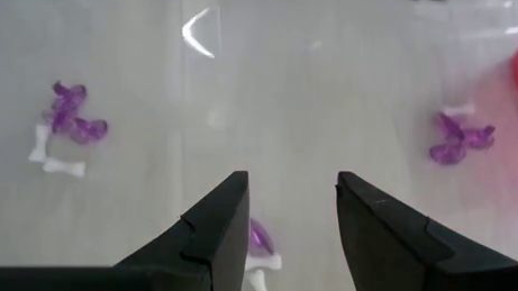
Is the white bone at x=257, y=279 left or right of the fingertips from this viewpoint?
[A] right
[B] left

B

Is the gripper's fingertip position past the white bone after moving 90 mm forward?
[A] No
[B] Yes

B

